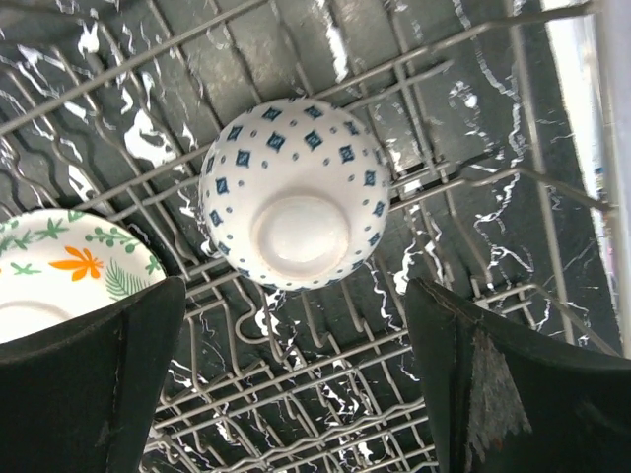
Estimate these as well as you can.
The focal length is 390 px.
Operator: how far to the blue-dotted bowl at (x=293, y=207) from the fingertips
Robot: Distance is 48 mm.
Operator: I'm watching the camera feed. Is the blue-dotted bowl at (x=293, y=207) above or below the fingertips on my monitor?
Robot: In the image, the blue-dotted bowl at (x=293, y=207) is above the fingertips.
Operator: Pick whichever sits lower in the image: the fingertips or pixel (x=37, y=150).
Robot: The fingertips are lower in the image.
